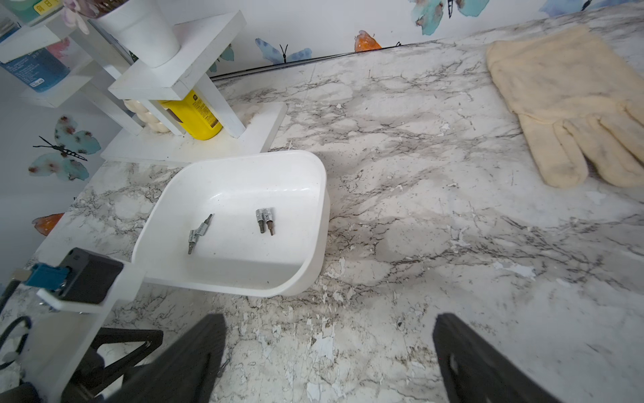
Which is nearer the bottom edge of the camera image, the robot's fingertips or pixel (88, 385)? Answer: Pixel (88, 385)
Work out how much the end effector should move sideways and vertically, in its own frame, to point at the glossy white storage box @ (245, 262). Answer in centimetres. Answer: Left: 10.6 centimetres, down: 11.6 centimetres
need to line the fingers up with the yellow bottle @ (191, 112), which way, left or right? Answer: Left
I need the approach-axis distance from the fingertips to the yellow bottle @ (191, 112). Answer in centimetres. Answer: Around 33.8 centimetres
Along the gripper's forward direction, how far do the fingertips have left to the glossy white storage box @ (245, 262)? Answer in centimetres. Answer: Around 17.1 centimetres
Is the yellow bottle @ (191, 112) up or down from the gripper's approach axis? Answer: Up
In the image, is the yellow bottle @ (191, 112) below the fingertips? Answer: No
